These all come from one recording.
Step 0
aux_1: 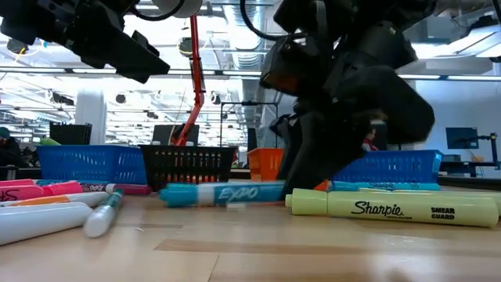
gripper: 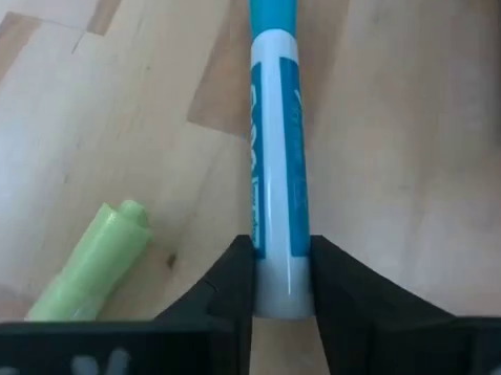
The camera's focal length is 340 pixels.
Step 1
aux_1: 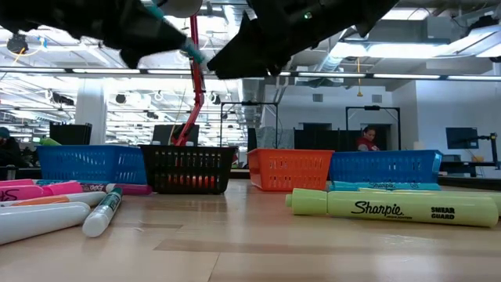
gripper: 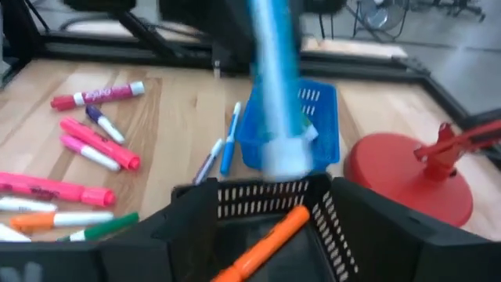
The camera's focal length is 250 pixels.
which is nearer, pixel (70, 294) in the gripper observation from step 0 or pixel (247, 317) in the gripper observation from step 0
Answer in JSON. {"estimate": "pixel (247, 317) in the gripper observation from step 0"}
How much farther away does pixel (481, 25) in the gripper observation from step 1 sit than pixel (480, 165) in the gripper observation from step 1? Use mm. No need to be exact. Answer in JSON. {"estimate_mm": 3272}
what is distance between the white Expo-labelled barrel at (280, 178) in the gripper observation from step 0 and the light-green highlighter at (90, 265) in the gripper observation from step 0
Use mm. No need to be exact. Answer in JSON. {"estimate_mm": 62}
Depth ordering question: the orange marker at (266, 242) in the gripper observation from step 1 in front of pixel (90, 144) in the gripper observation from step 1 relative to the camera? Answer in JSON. {"estimate": true}
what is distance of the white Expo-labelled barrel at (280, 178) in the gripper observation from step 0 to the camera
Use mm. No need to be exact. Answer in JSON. {"estimate_mm": 98}
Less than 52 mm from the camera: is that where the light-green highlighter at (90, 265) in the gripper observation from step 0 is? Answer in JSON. {"estimate": false}
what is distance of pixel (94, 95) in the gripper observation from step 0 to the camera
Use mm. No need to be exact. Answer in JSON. {"estimate_mm": 133}
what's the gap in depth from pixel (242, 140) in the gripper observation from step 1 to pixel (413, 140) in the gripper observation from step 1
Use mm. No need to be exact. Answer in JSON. {"estimate_mm": 80}
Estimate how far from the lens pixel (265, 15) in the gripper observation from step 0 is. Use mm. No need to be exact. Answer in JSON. {"estimate_mm": 115}
